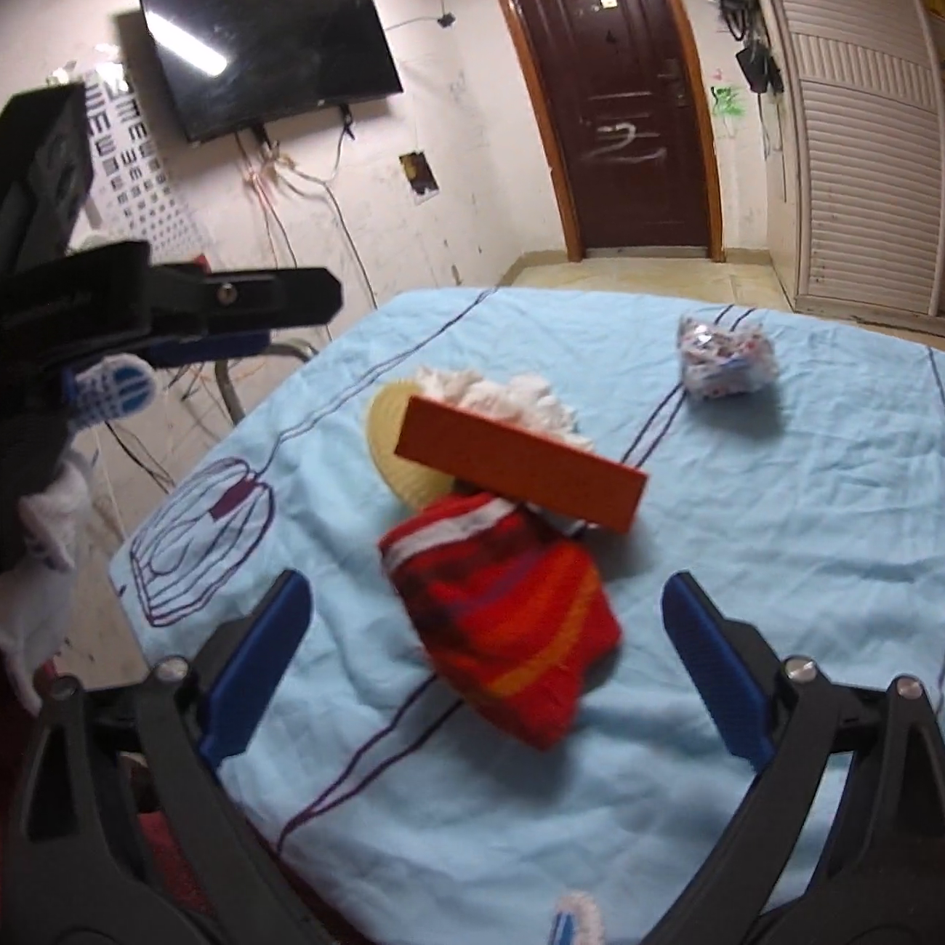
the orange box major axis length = 0.09m.
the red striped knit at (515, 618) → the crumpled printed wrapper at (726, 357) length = 0.17m.
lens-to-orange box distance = 0.16m.
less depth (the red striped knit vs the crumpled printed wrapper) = The red striped knit.
